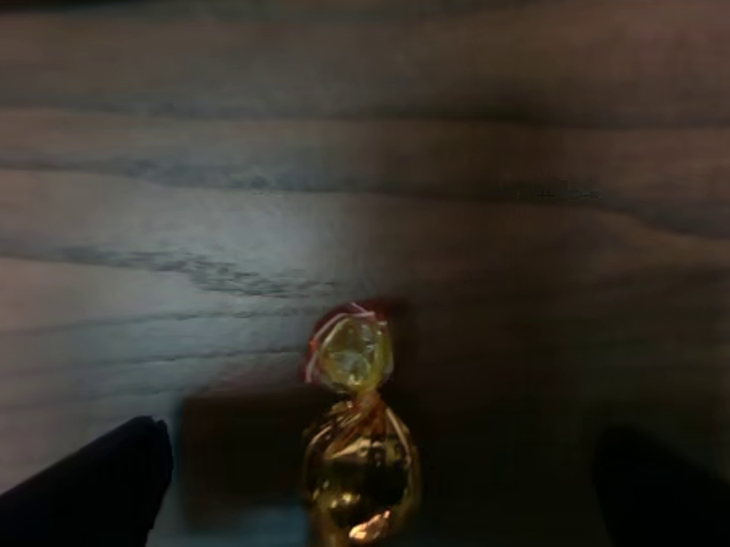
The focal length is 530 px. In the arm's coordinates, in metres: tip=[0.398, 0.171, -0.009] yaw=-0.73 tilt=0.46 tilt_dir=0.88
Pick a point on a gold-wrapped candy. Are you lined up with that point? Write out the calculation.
Gold-wrapped candy: pixel (356, 434)
Spot straight below the gripper: (389, 423)
Gap right in the picture: about -0.005 m
Gap up in the picture: about 0.000 m
Picture right, in the arm's axes = (cos(yaw), sin(yaw)) = (cos(-0.73), sin(-0.73)) = (0.745, -0.667)
Picture up, in the arm's axes = (-sin(yaw), cos(yaw)) = (0.667, 0.745)
Move = gap right * picture right + gap up * picture up = -0.005 * (0.745, -0.667) + 0.000 * (0.667, 0.745) = (-0.004, 0.003) m
Target = tip + move = (0.398, 0.171) + (-0.004, 0.003) = (0.394, 0.174) m
Distance to move = sqrt((-0.004)^2 + 0.003^2) = 0.005 m
Lined up (within 0.02 m)? 0.005 < 0.02, so yes
